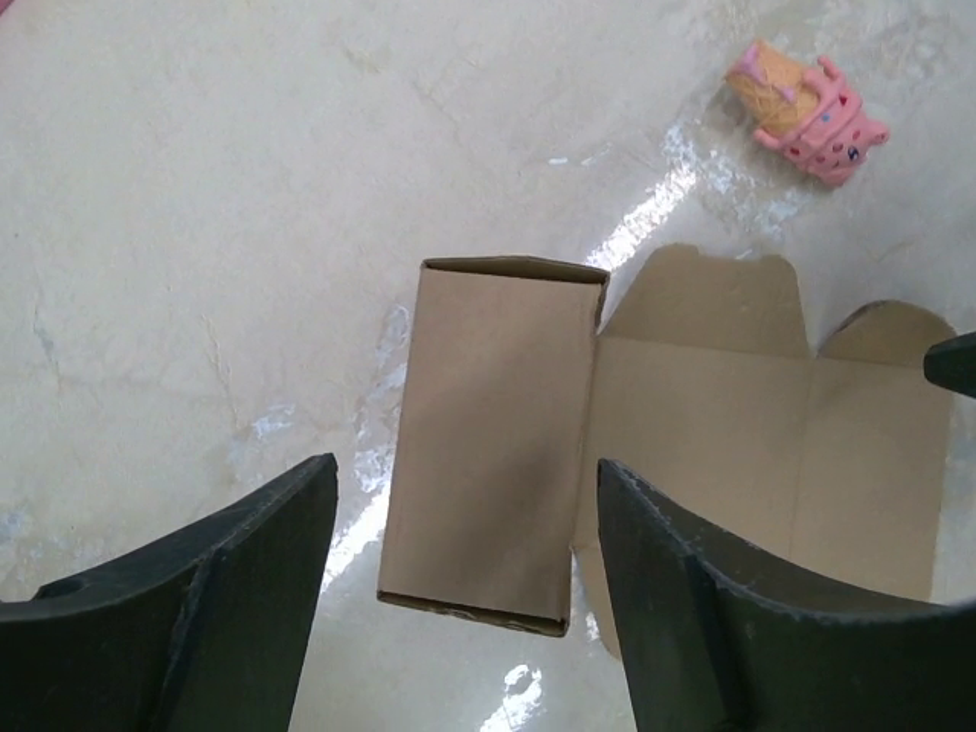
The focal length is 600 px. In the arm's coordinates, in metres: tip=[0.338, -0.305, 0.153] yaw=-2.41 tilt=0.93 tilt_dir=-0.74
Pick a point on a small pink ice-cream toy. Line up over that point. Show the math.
Small pink ice-cream toy: at (812, 118)
Where the gripper would land: (486, 459)
Gap right in the picture ≈ 0.128 m
Gap up in the picture ≈ 0.139 m
Picture right, in the arm's axes = (cos(yaw), sin(yaw)) = (cos(-2.41), sin(-2.41)) = (-0.744, -0.668)
Picture up, in the arm's axes = (-sin(yaw), cos(yaw)) = (0.668, -0.744)
Move = gap right × picture right + gap up × picture up = 0.128 × (-0.744, -0.668) + 0.139 × (0.668, -0.744) = (-0.002, -0.189) m
New position = tip + move = (0.338, -0.305) + (-0.002, -0.189) = (0.336, -0.494) m
Length of the move = √((-0.002)² + (-0.189)²) = 0.189 m
Lined up before moving (within 0.02 m)? 0.189 ≥ 0.02, so no
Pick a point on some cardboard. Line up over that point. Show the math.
Cardboard: at (499, 369)
Where the gripper would land: (486, 459)
Gap right in the picture ≈ 0.003 m
Gap up in the picture ≈ 0.028 m
Picture right, in the arm's axes = (cos(yaw), sin(yaw)) = (cos(-2.41), sin(-2.41)) = (-0.744, -0.668)
Picture up, in the arm's axes = (-sin(yaw), cos(yaw)) = (0.668, -0.744)
Move = gap right × picture right + gap up × picture up = 0.003 × (-0.744, -0.668) + 0.028 × (0.668, -0.744) = (0.016, -0.023) m
New position = tip + move = (0.338, -0.305) + (0.016, -0.023) = (0.354, -0.328) m
Length of the move = √(0.016² + (-0.023)²) = 0.028 m
Lined up before moving (within 0.02 m)? 0.028 ≥ 0.02, so no
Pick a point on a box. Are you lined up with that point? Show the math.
Box: at (812, 456)
Where the gripper would land: (486, 459)
Gap right in the picture ≈ 0.136 m
Gap up in the picture ≈ -0.005 m
Picture right, in the arm's axes = (cos(yaw), sin(yaw)) = (cos(-2.41), sin(-2.41)) = (-0.744, -0.668)
Picture up, in the arm's axes = (-sin(yaw), cos(yaw)) = (0.668, -0.744)
Move = gap right × picture right + gap up × picture up = 0.136 × (-0.744, -0.668) + (-0.005) × (0.668, -0.744) = (-0.105, -0.087) m
New position = tip + move = (0.338, -0.305) + (-0.105, -0.087) = (0.233, -0.392) m
Length of the move = √((-0.105)² + (-0.087)²) = 0.136 m
Lined up (within 0.02 m)? 0.136 ≥ 0.02, so no
